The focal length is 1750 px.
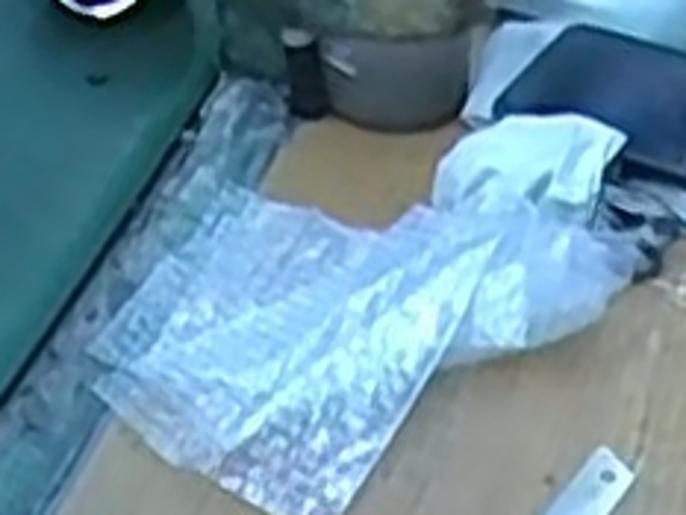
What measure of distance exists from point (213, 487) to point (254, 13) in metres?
0.265

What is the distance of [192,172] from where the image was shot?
0.754m

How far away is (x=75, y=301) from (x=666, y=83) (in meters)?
0.301

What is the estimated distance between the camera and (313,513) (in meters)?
0.592

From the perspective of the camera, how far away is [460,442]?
63.0cm

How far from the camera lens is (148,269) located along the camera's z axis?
2.296 feet

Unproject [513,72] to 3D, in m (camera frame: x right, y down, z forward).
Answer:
(0.080, -0.087, 0.820)

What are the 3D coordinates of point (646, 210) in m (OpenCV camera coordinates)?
(0.124, -0.019, 0.721)

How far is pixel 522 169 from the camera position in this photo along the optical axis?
70.0 cm

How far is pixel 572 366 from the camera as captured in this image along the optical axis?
0.658m

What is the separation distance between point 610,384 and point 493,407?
4.5cm

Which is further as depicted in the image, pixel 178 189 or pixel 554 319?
pixel 178 189

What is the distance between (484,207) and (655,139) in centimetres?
17.6

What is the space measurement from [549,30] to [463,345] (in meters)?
0.219

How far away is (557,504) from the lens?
23.66 inches

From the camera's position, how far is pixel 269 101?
31.31 inches

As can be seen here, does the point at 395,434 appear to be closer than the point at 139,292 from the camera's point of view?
Yes

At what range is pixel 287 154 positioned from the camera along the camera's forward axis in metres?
0.769

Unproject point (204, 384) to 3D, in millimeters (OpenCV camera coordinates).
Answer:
(-49, 45, 627)

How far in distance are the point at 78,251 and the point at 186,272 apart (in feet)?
0.159
